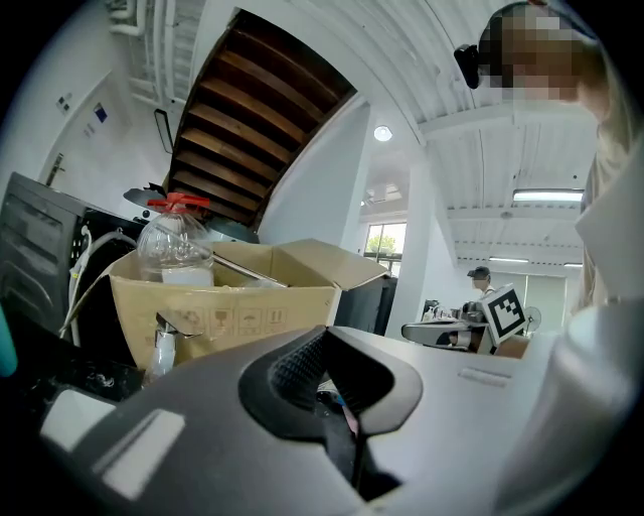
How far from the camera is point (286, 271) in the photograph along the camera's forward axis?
2.261ft

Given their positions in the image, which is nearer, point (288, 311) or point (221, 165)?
point (288, 311)

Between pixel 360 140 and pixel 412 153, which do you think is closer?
pixel 360 140

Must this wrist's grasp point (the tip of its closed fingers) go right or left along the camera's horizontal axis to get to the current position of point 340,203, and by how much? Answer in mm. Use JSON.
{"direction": "right", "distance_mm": 94}

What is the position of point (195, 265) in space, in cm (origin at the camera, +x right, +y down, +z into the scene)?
(-37.5, 2.9, 36.8)

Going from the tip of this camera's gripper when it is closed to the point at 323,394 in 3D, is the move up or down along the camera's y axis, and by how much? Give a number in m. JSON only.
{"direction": "down", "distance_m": 0.325}

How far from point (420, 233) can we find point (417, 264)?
11.58 inches

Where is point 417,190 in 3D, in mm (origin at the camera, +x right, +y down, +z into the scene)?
(965, -669, 1356)

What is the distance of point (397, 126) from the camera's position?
3.460 ft

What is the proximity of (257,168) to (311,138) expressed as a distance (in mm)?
657

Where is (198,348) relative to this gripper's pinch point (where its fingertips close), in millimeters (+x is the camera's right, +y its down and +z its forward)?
(-274, 144, 129)

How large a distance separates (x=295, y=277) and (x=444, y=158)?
7.383 ft

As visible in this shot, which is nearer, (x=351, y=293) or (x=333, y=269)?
(x=333, y=269)

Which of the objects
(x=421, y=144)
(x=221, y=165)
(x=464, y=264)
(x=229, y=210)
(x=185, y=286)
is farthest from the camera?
(x=464, y=264)

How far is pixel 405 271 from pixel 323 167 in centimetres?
115.7

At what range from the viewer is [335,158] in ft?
3.539

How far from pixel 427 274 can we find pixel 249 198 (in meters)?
2.180

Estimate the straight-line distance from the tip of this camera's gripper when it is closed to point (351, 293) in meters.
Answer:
0.887

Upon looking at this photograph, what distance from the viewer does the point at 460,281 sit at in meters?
4.115

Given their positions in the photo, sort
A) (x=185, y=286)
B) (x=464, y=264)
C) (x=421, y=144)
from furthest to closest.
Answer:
(x=464, y=264)
(x=421, y=144)
(x=185, y=286)

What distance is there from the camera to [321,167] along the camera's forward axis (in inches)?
47.52

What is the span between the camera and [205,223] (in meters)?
1.074

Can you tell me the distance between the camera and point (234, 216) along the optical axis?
190.6 cm

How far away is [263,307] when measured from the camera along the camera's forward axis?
306 mm

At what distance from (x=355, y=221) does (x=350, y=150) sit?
22.56 inches

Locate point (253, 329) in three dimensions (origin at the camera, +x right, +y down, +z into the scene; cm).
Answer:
(-15.6, 16.3, 30.0)

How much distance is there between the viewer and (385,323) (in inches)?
56.09
